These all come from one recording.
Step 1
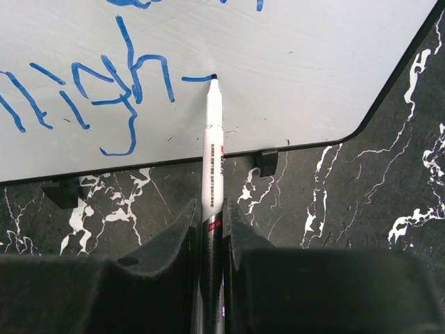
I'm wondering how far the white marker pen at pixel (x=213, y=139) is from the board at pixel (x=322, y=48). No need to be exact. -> 0.07 m
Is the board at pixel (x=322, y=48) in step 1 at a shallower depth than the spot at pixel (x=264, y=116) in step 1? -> yep
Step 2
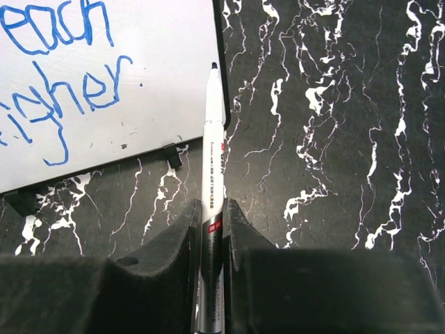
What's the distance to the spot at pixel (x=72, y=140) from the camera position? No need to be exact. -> 0.29 m
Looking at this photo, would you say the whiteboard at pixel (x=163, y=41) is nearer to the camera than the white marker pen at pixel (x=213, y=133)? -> nope
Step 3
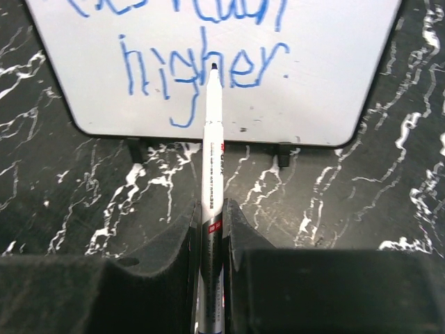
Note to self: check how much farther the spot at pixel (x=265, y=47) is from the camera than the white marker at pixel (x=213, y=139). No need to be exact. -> 0.11 m
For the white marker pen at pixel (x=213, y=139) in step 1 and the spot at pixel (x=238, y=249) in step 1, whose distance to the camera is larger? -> the white marker pen at pixel (x=213, y=139) in step 1
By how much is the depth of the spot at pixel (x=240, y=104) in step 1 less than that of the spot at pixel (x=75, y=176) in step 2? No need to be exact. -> 0.16 m
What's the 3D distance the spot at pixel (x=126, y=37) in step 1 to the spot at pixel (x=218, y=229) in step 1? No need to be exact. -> 0.09 m
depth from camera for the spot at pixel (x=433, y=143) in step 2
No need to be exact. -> 0.40 m
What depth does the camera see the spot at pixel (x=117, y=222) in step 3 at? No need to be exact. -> 0.34 m
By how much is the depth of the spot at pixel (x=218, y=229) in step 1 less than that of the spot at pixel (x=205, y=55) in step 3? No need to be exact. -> 0.13 m
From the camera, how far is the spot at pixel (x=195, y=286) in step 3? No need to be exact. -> 0.11 m
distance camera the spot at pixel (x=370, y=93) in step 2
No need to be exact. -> 0.41 m
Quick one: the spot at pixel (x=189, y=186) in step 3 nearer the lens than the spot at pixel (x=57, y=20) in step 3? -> nope
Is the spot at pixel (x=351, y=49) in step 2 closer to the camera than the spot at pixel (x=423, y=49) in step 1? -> nope
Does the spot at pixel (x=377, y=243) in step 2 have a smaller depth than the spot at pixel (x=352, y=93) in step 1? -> nope
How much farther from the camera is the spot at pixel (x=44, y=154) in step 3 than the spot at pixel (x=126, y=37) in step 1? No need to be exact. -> 0.22 m
